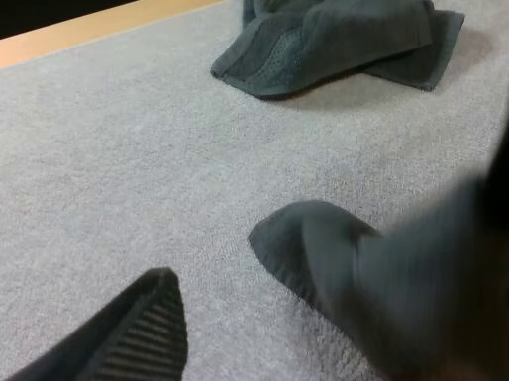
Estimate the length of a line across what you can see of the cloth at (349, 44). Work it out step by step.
Physical span ≈ 23.9 cm
Opposite edges: (244, 10), (440, 73)
Span in pixels = √((440 - 244)² + (73 - 10)²) = 206 px
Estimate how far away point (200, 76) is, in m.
0.64
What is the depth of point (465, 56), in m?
0.67
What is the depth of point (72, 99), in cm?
60.8
